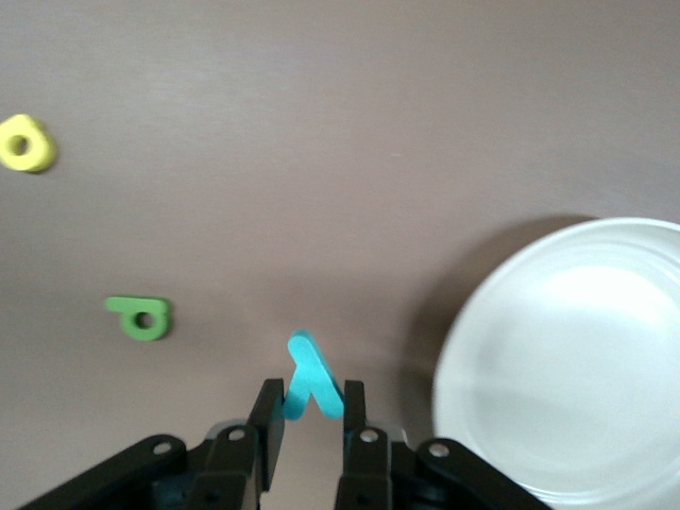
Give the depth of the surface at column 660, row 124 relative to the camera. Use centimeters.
23.0 centimeters from the camera.
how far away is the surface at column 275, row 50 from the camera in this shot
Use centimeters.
Around 21.6 centimeters.
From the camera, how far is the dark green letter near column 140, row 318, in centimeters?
Roughly 23.1 centimeters.
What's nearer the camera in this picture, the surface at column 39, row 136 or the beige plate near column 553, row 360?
I'd say the surface at column 39, row 136.
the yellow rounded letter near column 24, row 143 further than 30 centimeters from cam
no
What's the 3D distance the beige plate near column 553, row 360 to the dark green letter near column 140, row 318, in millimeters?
Roughly 241 millimeters.
